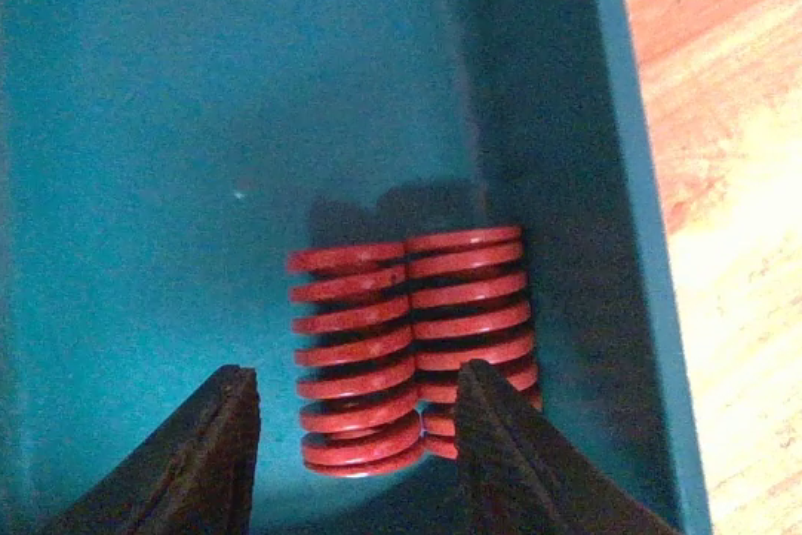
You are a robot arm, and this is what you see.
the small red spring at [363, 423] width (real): 2.6 centimeters.
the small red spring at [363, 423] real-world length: 5.0 centimeters.
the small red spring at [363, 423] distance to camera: 12.6 centimeters.
